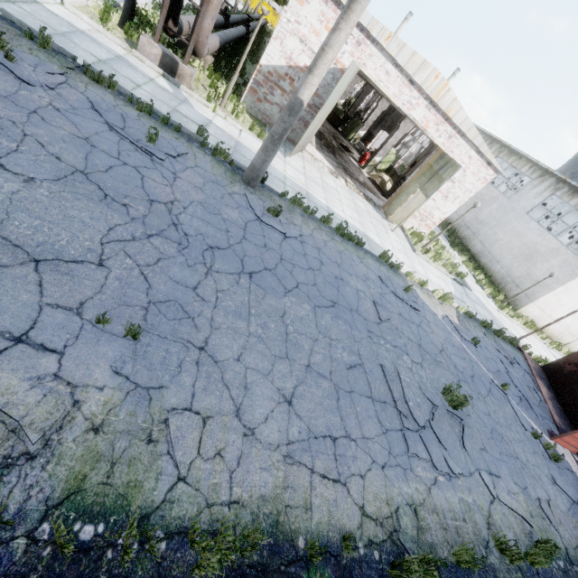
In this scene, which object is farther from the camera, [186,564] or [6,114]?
[6,114]

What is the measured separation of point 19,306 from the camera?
320 centimetres

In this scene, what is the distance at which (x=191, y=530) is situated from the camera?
283 cm

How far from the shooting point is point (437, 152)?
14234mm

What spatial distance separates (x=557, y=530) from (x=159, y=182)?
1189cm

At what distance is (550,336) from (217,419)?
28.9m

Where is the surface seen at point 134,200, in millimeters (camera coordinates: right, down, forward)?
(-2822, -1604, 5266)

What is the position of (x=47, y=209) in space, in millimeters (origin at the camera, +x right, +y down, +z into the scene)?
(-3458, -1144, 4137)

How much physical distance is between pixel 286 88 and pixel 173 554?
584 inches

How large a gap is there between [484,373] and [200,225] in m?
10.6

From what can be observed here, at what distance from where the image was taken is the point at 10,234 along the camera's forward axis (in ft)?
11.9

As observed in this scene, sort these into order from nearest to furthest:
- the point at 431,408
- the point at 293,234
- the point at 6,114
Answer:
the point at 6,114
the point at 431,408
the point at 293,234

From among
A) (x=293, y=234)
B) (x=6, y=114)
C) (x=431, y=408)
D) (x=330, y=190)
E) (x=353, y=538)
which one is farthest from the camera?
(x=330, y=190)

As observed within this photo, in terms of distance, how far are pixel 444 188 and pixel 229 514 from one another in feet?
56.9

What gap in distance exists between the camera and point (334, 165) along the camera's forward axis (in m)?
16.0

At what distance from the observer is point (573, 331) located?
73.4 feet

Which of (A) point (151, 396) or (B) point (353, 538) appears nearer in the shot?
(A) point (151, 396)

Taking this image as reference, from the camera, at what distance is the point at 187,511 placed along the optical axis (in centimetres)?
293

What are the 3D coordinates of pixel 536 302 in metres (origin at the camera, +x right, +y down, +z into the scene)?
(17.24, 0.97, 20.09)

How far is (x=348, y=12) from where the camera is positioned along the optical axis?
591 cm

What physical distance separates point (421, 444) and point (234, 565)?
4.26 meters

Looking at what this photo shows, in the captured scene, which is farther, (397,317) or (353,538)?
(397,317)

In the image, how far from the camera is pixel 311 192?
1122 cm
